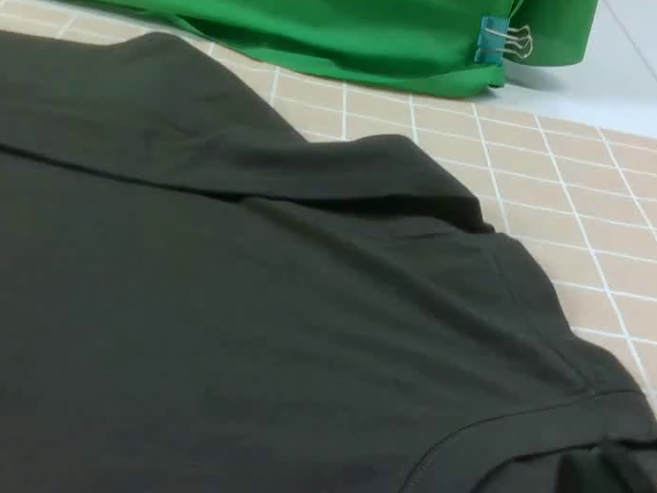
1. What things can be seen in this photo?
A dark grey cloth item, a green cloth, a blue clip with metal handles and a beige surface with white grid lines are in view.
2. Please give distance of the spot at <346, 60> from the spot at <519, 154>. Report lengths in millimeters.
Estimated: 155 millimetres.
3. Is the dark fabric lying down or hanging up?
Lying down, partly folded over
4. Estimate how far from the lens the binder clip at <503, 43> is. Report lengths in millimeters.
That's 671 millimetres.
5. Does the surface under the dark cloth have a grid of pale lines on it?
Yes, it has a grid of pale lines.
6. What is the distance between the spot at <341, 118> and the binder clip at <503, 43>, measured point to point in millimeters?
170 millimetres or so.
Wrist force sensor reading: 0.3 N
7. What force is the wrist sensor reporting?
The wrist sensor is reporting 0.3 N.
8. Is the spot at <341, 118> located more distant from the camera compared to the spot at <416, 393>? Reply YES or NO.
YES
